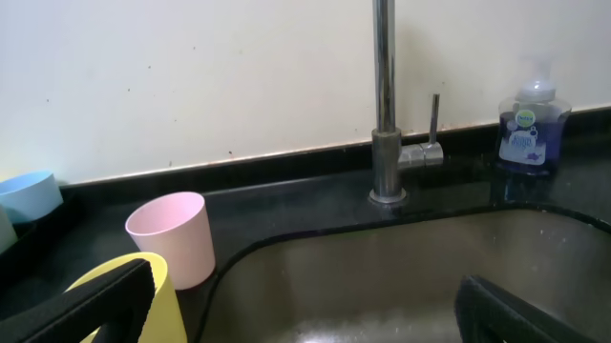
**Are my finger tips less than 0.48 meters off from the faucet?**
yes

